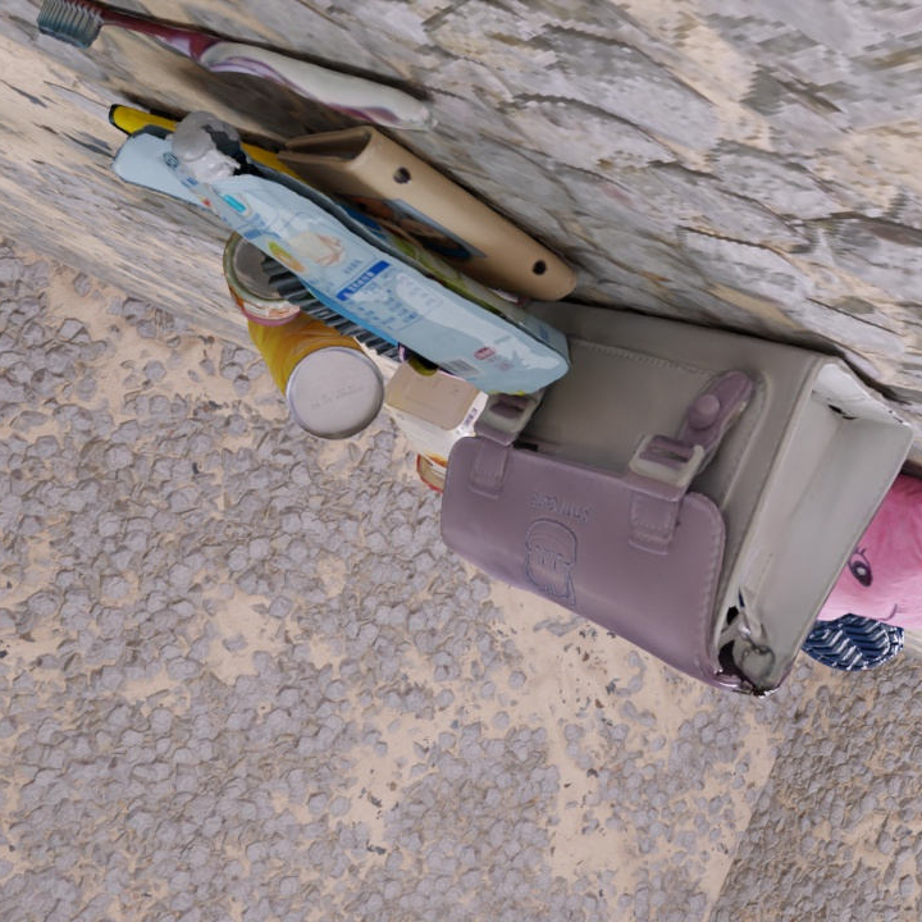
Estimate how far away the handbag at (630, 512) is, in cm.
54.7
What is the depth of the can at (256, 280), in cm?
78.5
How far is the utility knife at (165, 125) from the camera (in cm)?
55.8
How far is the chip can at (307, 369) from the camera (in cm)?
89.5
